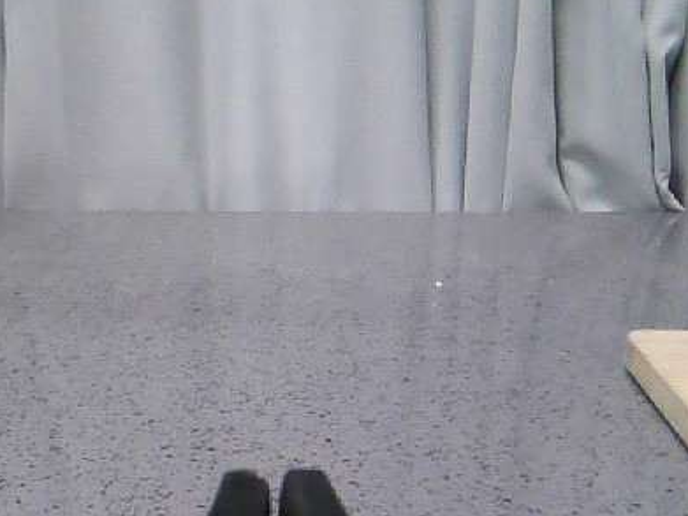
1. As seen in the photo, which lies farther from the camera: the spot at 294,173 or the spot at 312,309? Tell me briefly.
It would be the spot at 294,173.
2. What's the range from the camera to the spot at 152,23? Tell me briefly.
Estimated at 68.6 cm.
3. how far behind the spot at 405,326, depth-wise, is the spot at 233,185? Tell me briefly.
About 26.8 cm.
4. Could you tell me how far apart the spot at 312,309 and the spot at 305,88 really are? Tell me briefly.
I get 28.5 cm.
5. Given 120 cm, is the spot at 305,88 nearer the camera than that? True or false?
true
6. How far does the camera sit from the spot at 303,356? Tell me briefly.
43.4 cm, roughly.
